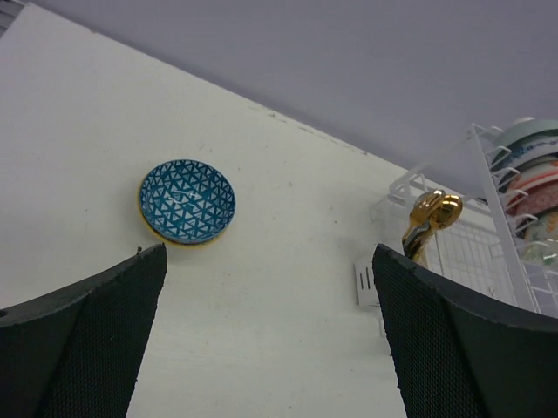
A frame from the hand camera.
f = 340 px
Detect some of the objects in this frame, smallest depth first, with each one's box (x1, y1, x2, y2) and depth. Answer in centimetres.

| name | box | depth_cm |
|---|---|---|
| stacked plate | [491, 118, 558, 266] | 45.1 |
| blue patterned bowl | [139, 159, 235, 245] | 46.8 |
| gold spoon | [407, 195, 463, 266] | 48.4 |
| white dish rack | [355, 125, 558, 318] | 81.9 |

